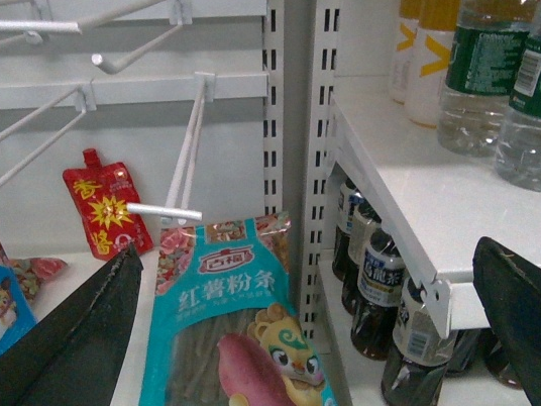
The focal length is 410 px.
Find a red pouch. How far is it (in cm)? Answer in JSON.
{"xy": [101, 189], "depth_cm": 57.1}
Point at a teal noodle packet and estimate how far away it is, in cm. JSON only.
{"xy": [229, 345], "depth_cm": 42.6}
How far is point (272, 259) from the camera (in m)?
0.553
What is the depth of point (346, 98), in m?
0.531
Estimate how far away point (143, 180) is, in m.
0.586
